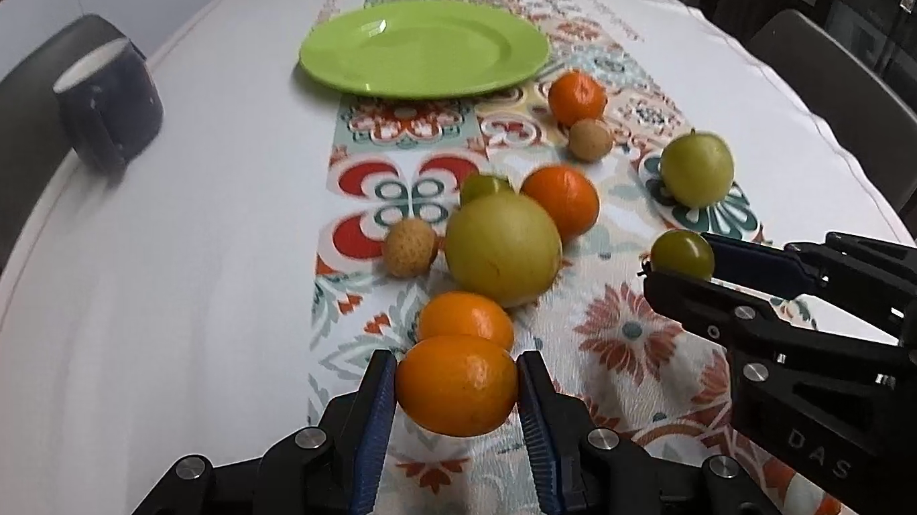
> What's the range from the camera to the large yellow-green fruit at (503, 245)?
It's 6.2 in away.
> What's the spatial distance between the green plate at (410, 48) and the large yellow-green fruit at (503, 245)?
About 10.6 in apart.
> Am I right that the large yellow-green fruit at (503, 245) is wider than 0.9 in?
yes
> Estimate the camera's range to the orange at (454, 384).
Roughly 4.1 in.
